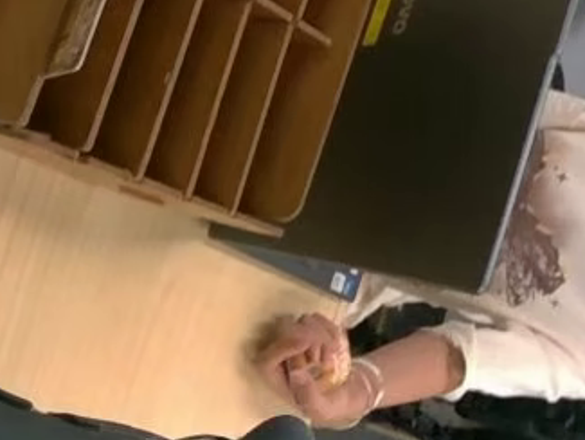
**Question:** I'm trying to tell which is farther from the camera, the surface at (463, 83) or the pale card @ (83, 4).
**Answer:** Between the surface at (463, 83) and the pale card @ (83, 4), the one lying at greater depth is the surface at (463, 83).

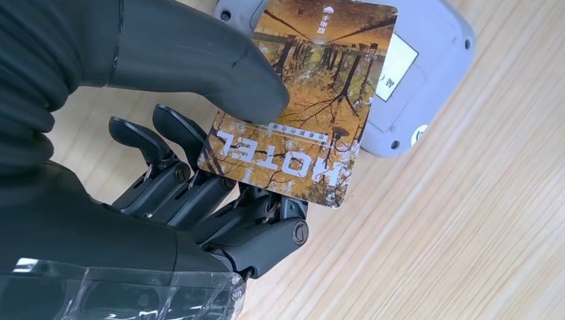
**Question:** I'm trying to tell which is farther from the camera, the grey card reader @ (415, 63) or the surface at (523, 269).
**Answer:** Between the grey card reader @ (415, 63) and the surface at (523, 269), the one lying at greater depth is the surface at (523, 269).

